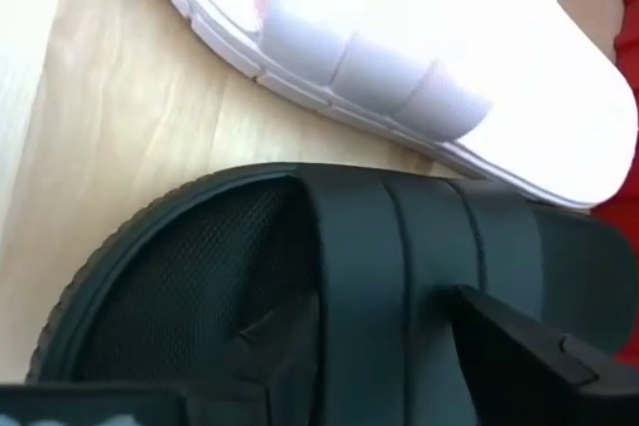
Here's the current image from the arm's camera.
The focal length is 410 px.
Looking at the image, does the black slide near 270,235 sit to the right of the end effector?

No.

